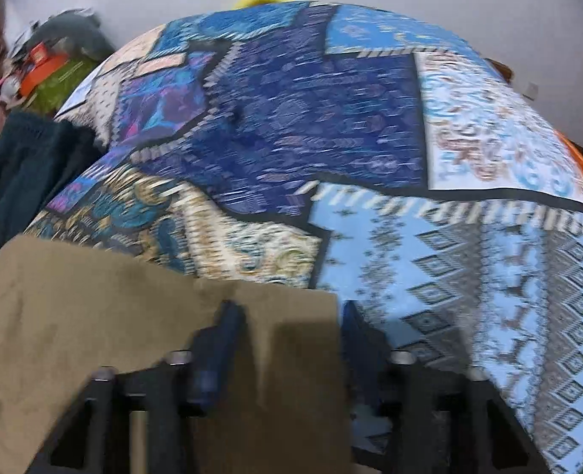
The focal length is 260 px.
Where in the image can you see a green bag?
(66, 78)

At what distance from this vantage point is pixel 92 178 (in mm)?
153

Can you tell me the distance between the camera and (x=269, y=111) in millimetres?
220

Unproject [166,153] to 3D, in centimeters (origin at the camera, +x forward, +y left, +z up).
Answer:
(16.9, 9.0, 6.1)

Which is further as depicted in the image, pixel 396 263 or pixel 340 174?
pixel 340 174

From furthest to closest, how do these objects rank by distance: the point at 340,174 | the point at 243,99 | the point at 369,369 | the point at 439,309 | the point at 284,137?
the point at 243,99, the point at 284,137, the point at 340,174, the point at 439,309, the point at 369,369

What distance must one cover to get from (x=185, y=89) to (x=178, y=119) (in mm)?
86

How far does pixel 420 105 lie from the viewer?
16.3 cm

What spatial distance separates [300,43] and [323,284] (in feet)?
0.866

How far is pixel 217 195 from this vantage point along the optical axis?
15.7 centimetres

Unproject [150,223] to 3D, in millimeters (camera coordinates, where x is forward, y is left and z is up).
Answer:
(134, 80, 8)

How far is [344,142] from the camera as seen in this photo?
179mm

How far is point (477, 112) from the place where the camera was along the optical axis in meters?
0.139

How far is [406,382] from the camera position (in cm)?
6.1

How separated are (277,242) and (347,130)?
4.04 inches

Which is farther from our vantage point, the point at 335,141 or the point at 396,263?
the point at 335,141

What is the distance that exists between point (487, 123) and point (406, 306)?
0.142 metres

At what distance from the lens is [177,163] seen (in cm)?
16.3
